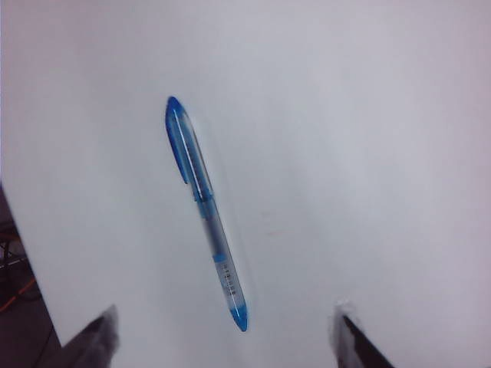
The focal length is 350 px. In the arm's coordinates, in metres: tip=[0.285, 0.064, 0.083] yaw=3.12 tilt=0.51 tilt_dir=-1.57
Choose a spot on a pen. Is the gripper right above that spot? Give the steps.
Pen: at (206, 211)
Going straight down, the gripper lands at: (240, 231)
Offset right in the picture ≈ -0.022 m
Offset up in the picture ≈ 0.014 m
Picture right, in the arm's axes = (cos(yaw), sin(yaw)) = (cos(3.12), sin(3.12)) = (-1.000, 0.022)
Picture up, in the arm's axes = (-sin(yaw), cos(yaw)) = (-0.022, -1.000)
Move = offset right × picture right + offset up × picture up = -0.022 × (-1.000, 0.022) + 0.014 × (-0.022, -1.000) = (0.022, -0.014) m
Goal = tip + move = (0.285, 0.064) + (0.022, -0.014) = (0.307, 0.050) m
Length of the move = √(0.022² + (-0.014)²) = 0.026 m
Lined up (within 0.02 m)? 0.026 ≥ 0.02, so no
